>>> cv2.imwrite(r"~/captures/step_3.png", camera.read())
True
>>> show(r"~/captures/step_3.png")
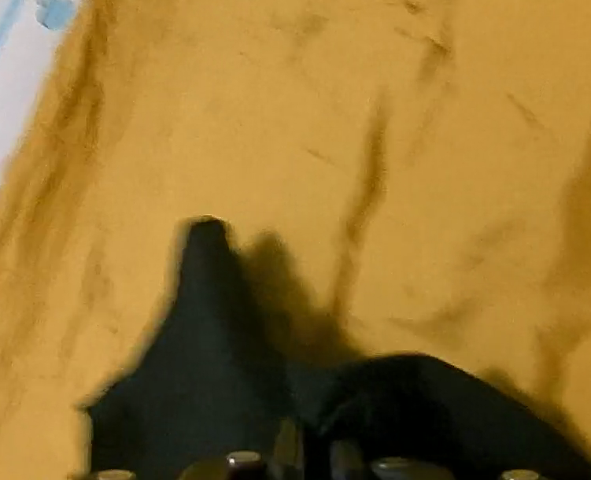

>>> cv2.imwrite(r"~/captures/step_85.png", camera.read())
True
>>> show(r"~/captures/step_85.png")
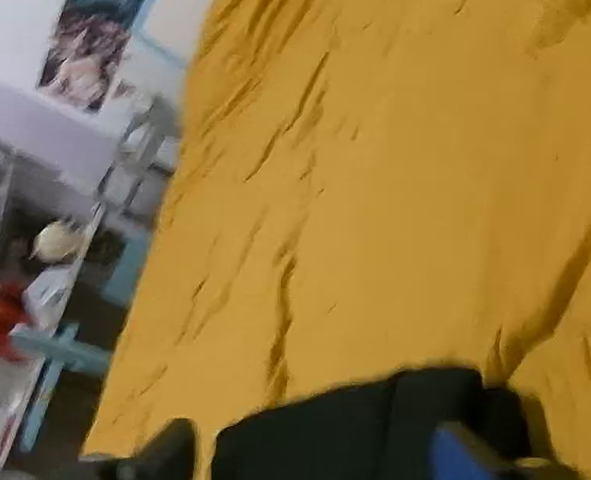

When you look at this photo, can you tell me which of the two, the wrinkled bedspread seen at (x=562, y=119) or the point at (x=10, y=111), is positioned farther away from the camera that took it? the point at (x=10, y=111)
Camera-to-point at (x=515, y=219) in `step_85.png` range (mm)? 254 millimeters
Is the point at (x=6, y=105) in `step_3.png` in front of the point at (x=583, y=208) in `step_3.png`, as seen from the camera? no
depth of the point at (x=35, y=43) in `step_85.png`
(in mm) 2127 millimeters
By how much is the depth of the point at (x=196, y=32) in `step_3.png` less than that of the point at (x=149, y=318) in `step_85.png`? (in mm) 308 millimeters
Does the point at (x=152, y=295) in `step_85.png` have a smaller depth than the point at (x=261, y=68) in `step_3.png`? no
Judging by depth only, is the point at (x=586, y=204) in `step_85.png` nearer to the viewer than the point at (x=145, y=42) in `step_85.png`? yes
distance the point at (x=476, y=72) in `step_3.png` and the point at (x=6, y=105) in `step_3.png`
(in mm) 1730 millimeters
